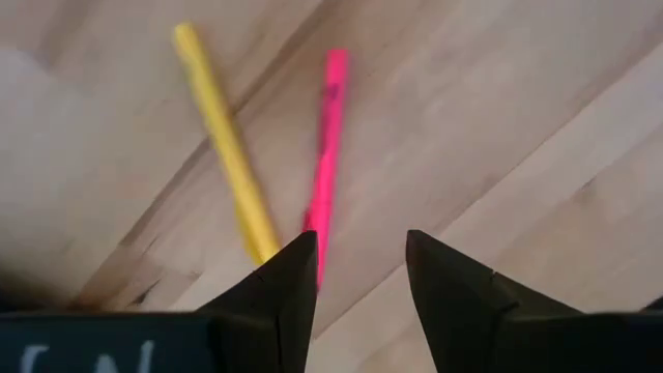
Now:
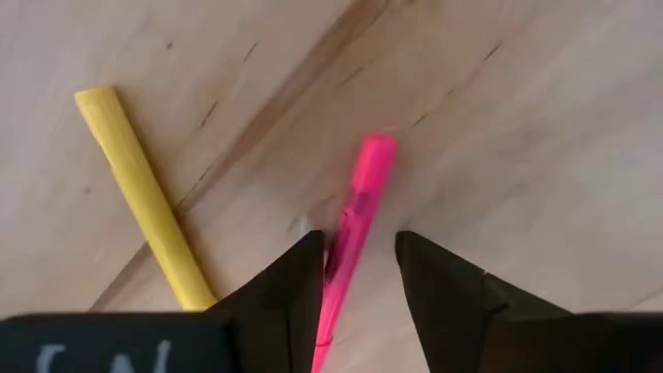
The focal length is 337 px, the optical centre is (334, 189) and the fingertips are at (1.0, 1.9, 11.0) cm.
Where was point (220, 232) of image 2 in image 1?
[257, 129]
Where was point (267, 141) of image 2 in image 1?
[289, 64]
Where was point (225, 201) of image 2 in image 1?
[262, 106]
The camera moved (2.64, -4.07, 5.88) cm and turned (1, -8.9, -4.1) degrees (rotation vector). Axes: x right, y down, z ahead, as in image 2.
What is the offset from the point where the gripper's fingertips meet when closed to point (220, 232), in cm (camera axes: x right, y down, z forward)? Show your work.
Match in image 1: (257, 129)
Lens distortion: small
Corrected for the turn = (257, 129) rotated by (-1, 8.9, 4.1) degrees = (315, 133)
Parallax in y = 133 - 232 = -99 px
Pixels from centre = 133 - 189 = -56 px
Depth = (focal length * move down - pixels from centre * move ahead) / parallax = (337 * (-4.07) - (-56) * 5.88) / (-99) = (-1371.59 - (-329.28)) / (-99) = -1042.31 / (-99) = 10.5 cm
Right of the camera = (x - centre x) * depth / focal length = (220 - 334) * 10.5 / 337 = -3.6 cm
Down from the camera = (y - centre y) * depth / focal length = (232 - 189) * 10.5 / 337 = 1.3 cm
From the fingertips = (right, down, depth) - fingertips = (-3.6, 1.3, 10.5) - (1.0, 1.9, 11.0) = (-4.6, -0.6, -0.5) cm
Is that point where the fingertips would close? maybe
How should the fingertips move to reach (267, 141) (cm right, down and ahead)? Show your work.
Match in image 1: (289, 64)
Lens distortion: small
Corrected for the turn = (289, 64) rotated by (-1, 8.9, 4.1) degrees = (350, 70)
Parallax in x = 350 - 267 = 83 px
Pixels from centre = 350 - 334 = 16 px
Depth = (focal length * move right - pixels from centre * move ahead) / parallax = (337 * 2.64 - 16 * 5.88) / 83 = (889.68 - 94.08) / 83 = 795.6 / 83 = 9.6 cm
Right of the camera = (x - centre x) * depth / focal length = (267 - 334) * 9.6 / 337 = -1.9 cm
Down from the camera = (y - centre y) * depth / focal length = (141 - 189) * 9.6 / 337 = -1.4 cm
From the fingertips = (right, down, depth) - fingertips = (-1.9, -1.4, 9.6) - (1.0, 1.9, 11.0) = (-2.9, -3.3, -1.4) cm
Is that point where the fingertips would close? no
